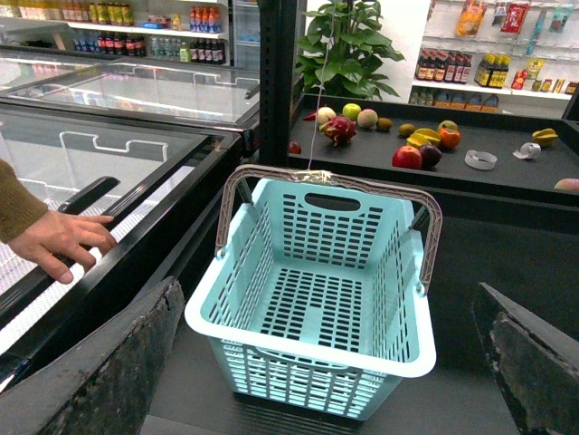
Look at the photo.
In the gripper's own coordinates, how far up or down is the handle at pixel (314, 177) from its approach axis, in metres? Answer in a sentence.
Go 0.116 metres down.
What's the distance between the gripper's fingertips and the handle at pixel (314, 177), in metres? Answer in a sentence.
The gap is 0.371 metres.
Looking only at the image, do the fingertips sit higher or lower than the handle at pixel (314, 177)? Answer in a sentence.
In the image, the fingertips appear lower than the handle at pixel (314, 177).
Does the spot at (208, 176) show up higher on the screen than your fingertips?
Yes.
